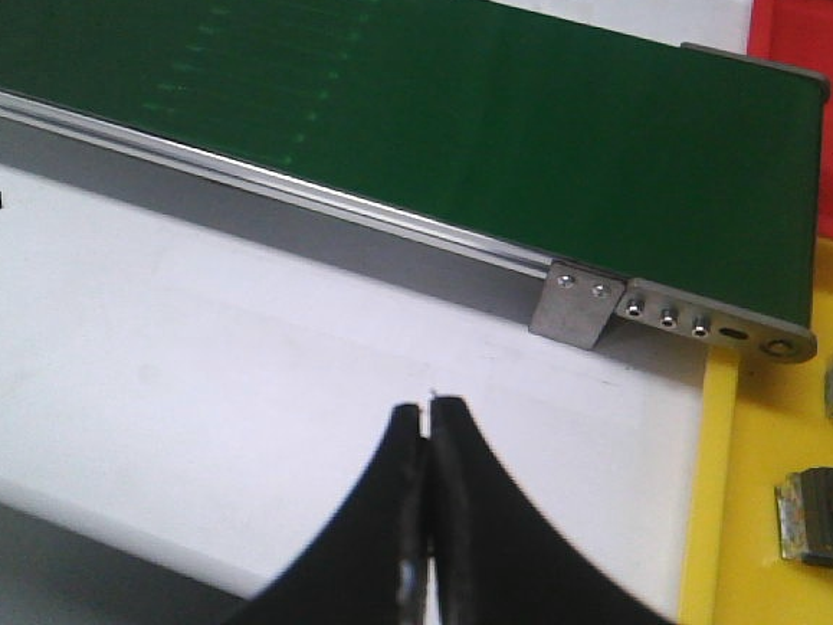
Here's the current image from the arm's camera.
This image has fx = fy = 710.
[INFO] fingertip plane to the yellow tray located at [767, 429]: 20 centimetres
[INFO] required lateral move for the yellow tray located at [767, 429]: Right
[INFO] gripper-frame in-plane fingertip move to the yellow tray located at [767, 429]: 16 centimetres to the right / 13 centimetres down
